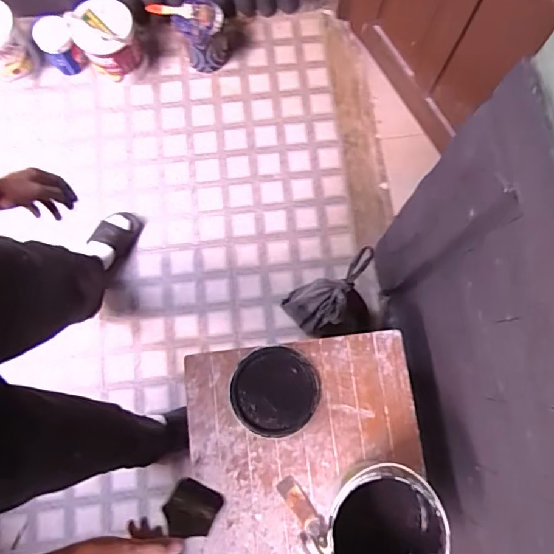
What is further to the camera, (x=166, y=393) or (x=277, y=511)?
(x=166, y=393)

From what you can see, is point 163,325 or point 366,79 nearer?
point 163,325

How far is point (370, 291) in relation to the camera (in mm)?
1475

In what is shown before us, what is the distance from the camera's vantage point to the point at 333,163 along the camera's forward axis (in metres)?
1.575

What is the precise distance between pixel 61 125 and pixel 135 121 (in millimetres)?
235

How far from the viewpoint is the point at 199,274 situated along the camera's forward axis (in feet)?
4.941

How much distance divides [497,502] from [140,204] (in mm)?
1262

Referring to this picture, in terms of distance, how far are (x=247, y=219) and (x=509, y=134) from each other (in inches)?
39.62

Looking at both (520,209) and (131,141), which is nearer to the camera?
(520,209)

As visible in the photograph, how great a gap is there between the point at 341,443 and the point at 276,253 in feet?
2.314

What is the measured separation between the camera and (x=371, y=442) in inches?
37.54

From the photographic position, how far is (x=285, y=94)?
1639 millimetres

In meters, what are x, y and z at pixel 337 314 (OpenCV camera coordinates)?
(0.144, 0.087, 1.126)

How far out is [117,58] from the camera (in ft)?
4.869

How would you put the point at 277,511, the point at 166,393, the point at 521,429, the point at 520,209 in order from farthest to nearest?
the point at 166,393 → the point at 277,511 → the point at 521,429 → the point at 520,209

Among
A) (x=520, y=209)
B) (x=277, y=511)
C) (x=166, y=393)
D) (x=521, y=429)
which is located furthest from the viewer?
(x=166, y=393)

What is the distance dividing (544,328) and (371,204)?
0.999m

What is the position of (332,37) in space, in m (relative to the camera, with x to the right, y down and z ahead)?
(0.201, -0.859, 1.697)

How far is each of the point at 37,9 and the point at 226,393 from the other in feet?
4.602

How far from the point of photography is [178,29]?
4.847ft

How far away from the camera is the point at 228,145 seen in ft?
5.228

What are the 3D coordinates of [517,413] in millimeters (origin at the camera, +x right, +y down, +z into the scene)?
(374, 213, 737)

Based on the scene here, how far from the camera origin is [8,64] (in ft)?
5.156
